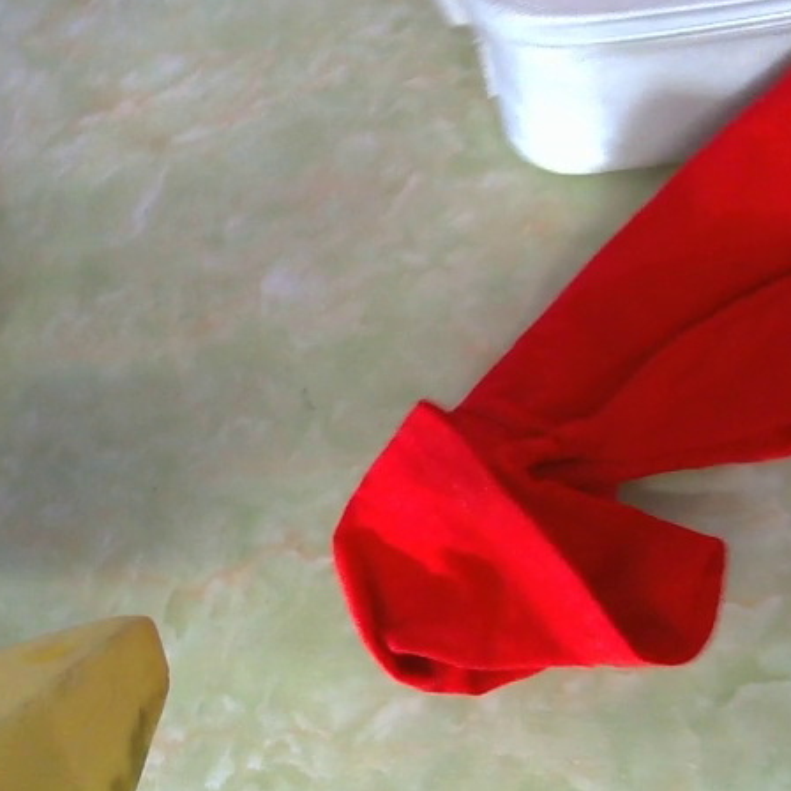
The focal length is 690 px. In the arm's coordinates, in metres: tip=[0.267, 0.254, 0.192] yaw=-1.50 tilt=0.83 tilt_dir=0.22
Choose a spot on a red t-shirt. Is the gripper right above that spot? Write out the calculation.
Red t-shirt: pixel (753, 341)
Going straight down, the gripper lands at: (581, 648)
Error right in the picture ≈ 0.072 m
Error up in the picture ≈ 0.106 m
Picture right, in the arm's axes = (cos(yaw), sin(yaw)) = (cos(-1.50), sin(-1.50)) = (0.071, -0.997)
Picture up, in the arm's axes = (-sin(yaw), cos(yaw)) = (0.997, 0.071)
Move = error right × picture right + error up × picture up = 0.072 × (0.071, -0.997) + 0.106 × (0.997, 0.071) = (0.111, -0.064) m
Goal = tip + move = (0.267, 0.254) + (0.111, -0.064) = (0.378, 0.190) m
Length of the move = √(0.111² + (-0.064)²) = 0.128 m
Lined up (within 0.02 m)? 0.128 ≥ 0.02, so no
